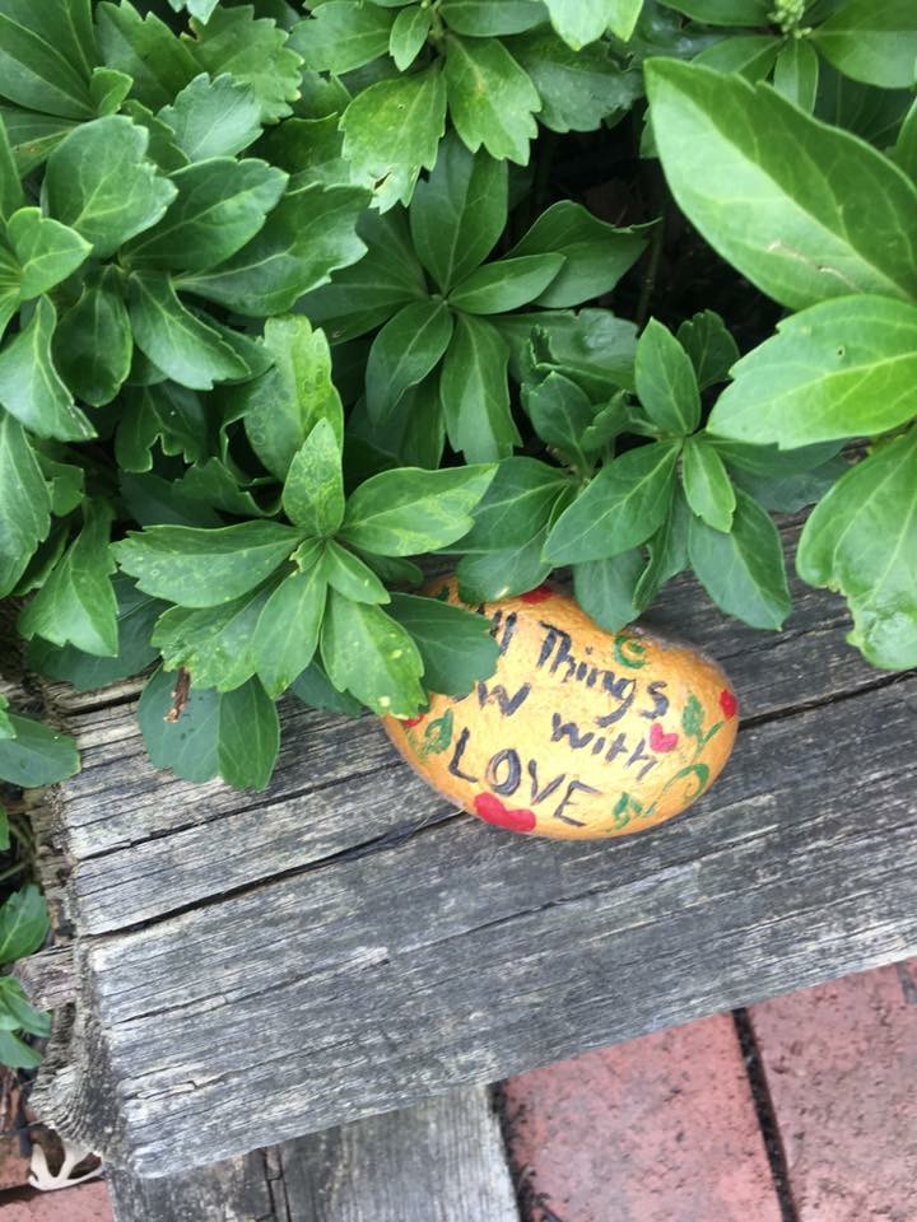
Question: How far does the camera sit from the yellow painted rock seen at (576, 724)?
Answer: ~456 mm.

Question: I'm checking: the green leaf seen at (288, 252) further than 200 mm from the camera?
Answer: Yep.

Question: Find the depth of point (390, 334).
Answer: ~441 mm.

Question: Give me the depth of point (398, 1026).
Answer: ~514 mm.

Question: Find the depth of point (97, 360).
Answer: ~396 mm.

